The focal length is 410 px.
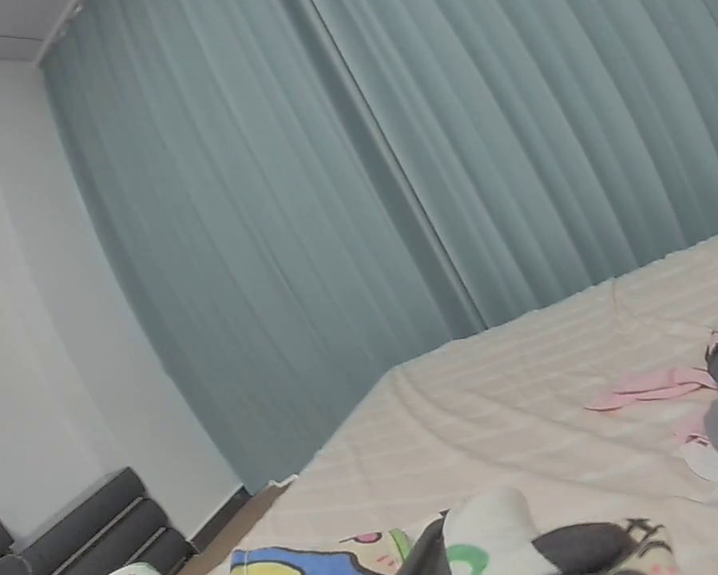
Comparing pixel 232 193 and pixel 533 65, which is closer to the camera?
pixel 533 65

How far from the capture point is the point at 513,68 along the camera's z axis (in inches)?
46.72

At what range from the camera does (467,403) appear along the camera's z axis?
2.609 feet

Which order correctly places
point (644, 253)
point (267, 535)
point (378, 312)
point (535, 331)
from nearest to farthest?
point (267, 535) → point (535, 331) → point (644, 253) → point (378, 312)

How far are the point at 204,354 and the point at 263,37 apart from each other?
1.460 meters

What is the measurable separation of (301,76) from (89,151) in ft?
4.626

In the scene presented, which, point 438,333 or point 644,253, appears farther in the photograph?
point 438,333

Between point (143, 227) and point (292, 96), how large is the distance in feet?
3.477

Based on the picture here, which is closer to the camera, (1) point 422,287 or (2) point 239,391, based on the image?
(1) point 422,287

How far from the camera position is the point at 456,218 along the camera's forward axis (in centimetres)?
138.6

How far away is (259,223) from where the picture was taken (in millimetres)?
1738

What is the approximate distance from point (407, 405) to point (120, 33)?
225.0cm

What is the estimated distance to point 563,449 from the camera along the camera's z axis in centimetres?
47.4

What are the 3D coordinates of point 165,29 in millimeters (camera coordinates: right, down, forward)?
(-941, -1171, 1714)

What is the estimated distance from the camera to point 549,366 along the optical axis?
736 millimetres

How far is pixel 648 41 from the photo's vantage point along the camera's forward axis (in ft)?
3.200

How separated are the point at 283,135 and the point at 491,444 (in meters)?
1.390

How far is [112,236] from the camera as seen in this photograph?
216.9 cm

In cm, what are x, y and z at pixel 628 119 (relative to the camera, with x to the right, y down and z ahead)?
(82.1, -55.0, 107.0)

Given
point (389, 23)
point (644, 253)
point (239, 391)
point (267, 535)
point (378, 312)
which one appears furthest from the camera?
point (239, 391)

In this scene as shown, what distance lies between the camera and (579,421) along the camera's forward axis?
0.510 meters

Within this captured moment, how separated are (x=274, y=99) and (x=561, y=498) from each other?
162.2 cm

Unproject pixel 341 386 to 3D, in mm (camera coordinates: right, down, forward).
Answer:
(-83, 425, 1788)
